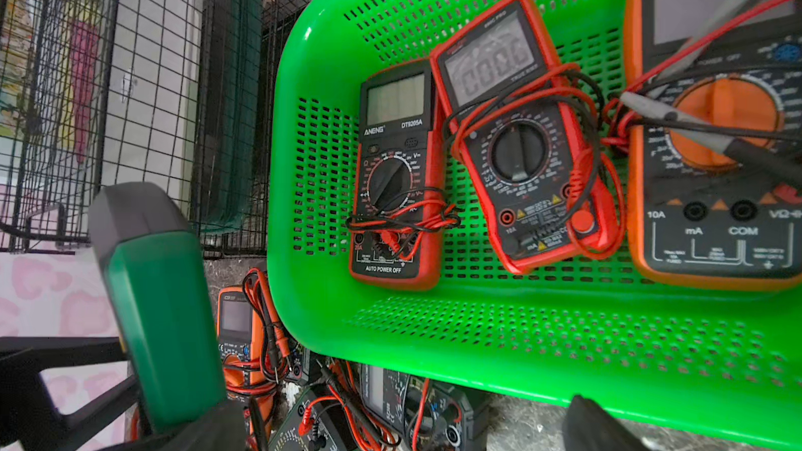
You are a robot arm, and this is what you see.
Prompt: What distance along the pointing axis separates the jaws from the orange-framed multimeter at (401, 116)? Tell me briefly.
Response: Still 24.2 centimeters.

Prompt: What distance along the pointing axis separates the jaws from the bright green basket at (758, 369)? Tell me briefly.
Response: Still 4.1 centimeters.

Prompt: How far do you have to raise or lower the gripper, in its own frame, to point straight at the orange-framed multimeter at (401, 116)? Tell me briefly.
Response: That's 3.5 centimeters up, gripper frame.

